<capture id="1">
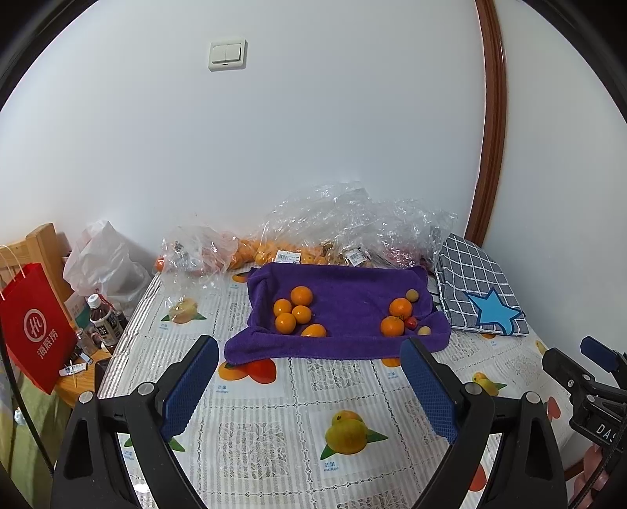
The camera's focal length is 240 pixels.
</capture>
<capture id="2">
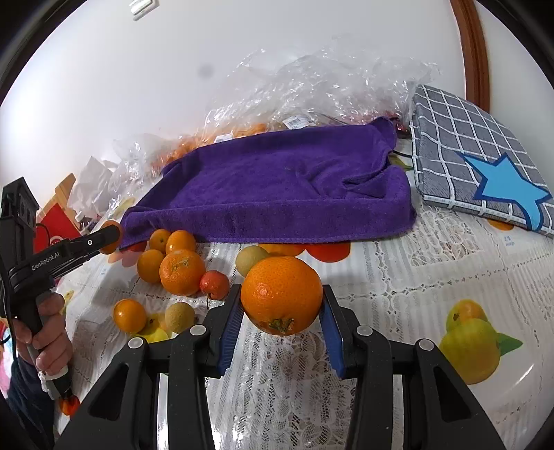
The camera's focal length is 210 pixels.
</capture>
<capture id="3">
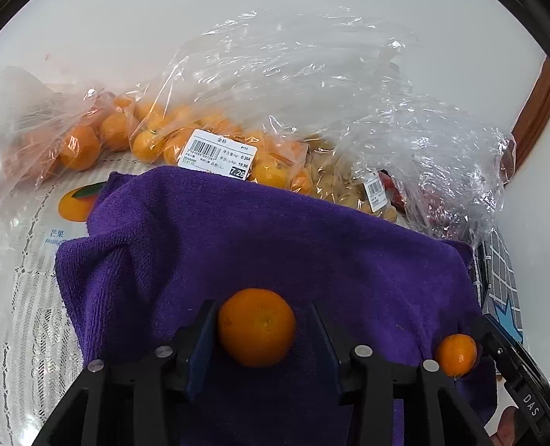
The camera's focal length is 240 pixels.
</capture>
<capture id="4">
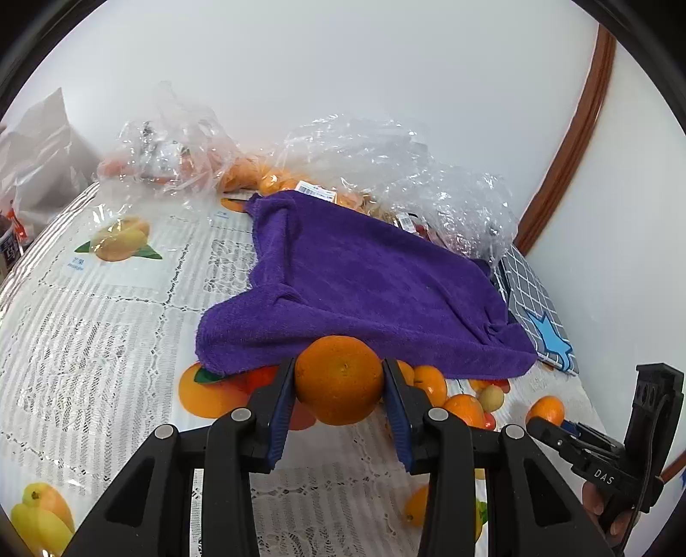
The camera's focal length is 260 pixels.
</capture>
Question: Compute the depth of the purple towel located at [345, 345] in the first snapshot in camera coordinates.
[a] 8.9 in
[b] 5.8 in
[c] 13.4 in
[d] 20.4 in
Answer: c

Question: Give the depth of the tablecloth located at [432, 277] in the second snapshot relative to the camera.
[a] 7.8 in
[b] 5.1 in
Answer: b

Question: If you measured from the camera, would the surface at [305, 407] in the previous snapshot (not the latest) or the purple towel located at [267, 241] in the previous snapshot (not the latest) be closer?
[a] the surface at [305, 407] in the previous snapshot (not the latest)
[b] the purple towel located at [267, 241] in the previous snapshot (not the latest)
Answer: a

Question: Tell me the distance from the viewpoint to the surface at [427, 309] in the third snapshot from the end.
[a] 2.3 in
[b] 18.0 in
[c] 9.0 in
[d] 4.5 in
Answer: d

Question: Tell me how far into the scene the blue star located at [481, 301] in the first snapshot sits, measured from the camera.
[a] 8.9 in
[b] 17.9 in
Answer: b

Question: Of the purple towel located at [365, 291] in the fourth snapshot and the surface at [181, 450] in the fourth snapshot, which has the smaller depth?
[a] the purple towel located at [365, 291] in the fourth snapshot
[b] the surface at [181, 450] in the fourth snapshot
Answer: b

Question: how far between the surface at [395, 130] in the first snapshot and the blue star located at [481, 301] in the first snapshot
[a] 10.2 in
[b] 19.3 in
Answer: b

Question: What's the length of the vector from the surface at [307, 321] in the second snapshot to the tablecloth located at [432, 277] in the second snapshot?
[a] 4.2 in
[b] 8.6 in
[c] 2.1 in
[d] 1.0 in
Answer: a

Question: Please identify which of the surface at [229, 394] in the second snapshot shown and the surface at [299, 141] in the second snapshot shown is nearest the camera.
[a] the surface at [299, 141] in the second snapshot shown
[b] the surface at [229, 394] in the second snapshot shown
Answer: b

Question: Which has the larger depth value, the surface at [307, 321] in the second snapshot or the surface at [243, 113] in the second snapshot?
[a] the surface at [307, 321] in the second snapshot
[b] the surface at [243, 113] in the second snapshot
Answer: b

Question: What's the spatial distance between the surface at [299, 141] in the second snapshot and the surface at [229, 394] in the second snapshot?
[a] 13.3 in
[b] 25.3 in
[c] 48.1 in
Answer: a

